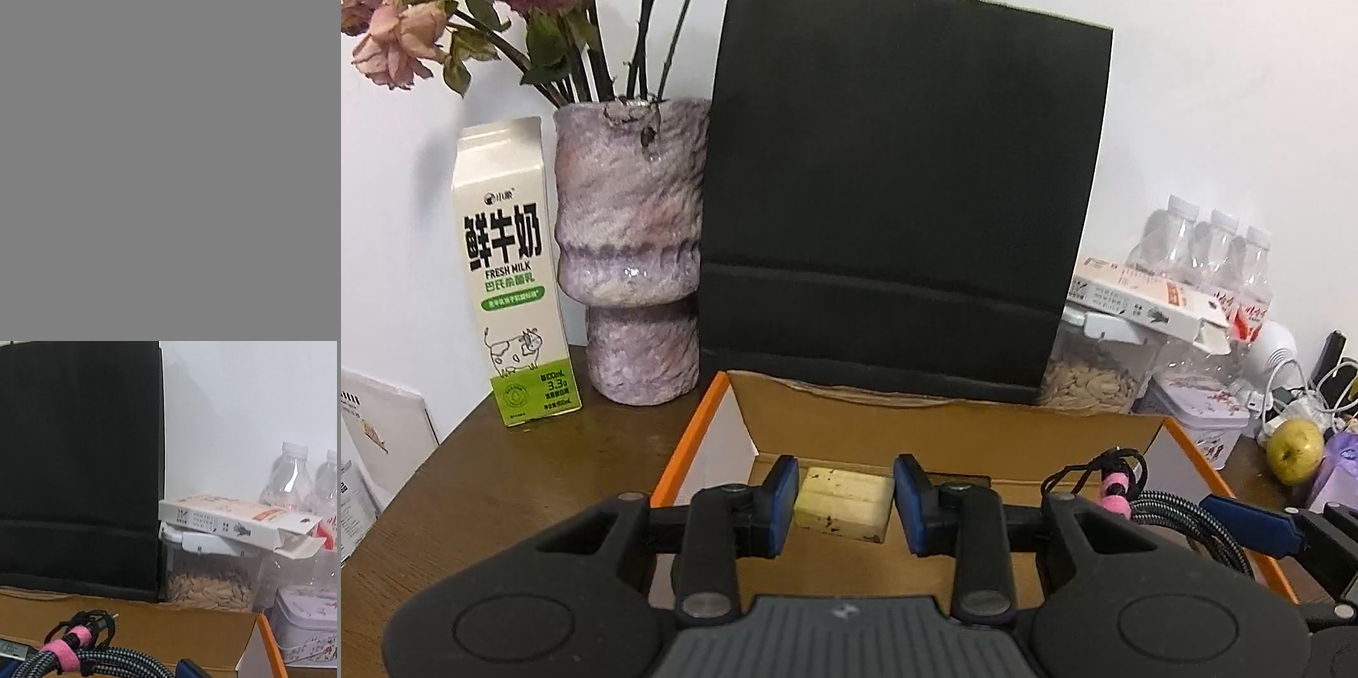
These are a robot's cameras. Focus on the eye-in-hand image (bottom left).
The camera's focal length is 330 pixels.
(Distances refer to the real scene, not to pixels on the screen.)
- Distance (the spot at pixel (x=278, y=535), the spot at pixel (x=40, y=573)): 248 millimeters
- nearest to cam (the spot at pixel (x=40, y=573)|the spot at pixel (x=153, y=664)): the spot at pixel (x=153, y=664)
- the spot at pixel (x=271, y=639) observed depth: 246 millimeters
